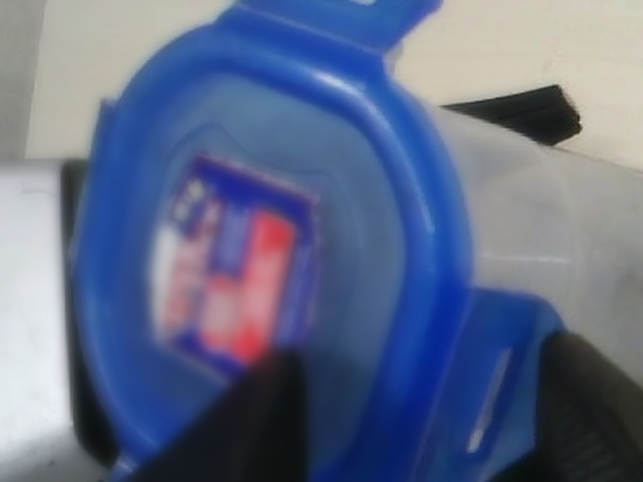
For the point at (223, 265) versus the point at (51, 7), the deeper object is the point at (51, 7).
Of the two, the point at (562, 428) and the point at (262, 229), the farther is the point at (262, 229).
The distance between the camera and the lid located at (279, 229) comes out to 131 mm.
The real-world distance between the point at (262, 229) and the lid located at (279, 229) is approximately 4 mm.
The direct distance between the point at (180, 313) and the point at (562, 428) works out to 76 mm.
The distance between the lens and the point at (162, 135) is 147 mm.
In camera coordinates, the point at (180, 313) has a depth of 151 mm.
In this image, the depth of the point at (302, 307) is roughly 129 mm.
